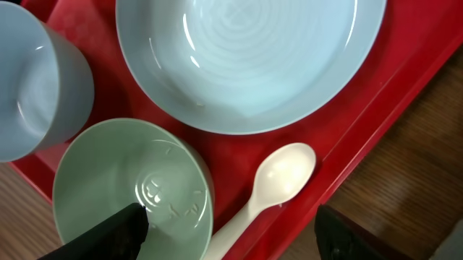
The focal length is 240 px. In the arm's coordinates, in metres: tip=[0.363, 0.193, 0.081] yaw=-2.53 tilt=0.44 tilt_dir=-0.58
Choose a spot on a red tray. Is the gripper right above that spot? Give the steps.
Red tray: pixel (420, 37)
Going straight down, the gripper lands at: (249, 172)
Offset right in the image ≈ 0.115 m
Offset up in the image ≈ 0.096 m
Image right, in the arm's axes = (cos(yaw), sin(yaw)) = (cos(-2.53), sin(-2.53)) = (-0.819, -0.574)
Image up, in the arm's axes = (-sin(yaw), cos(yaw)) = (0.574, -0.819)
Move = offset right * image right + offset up * image up = 0.115 * (-0.819, -0.574) + 0.096 * (0.574, -0.819) = (-0.039, -0.145) m
Target = tip + move = (0.363, 0.193) + (-0.039, -0.145) = (0.324, 0.048) m
Distance to move = sqrt((-0.039)^2 + (-0.145)^2) = 0.150 m
Lined up (within 0.02 m)? 0.150 >= 0.02, so no
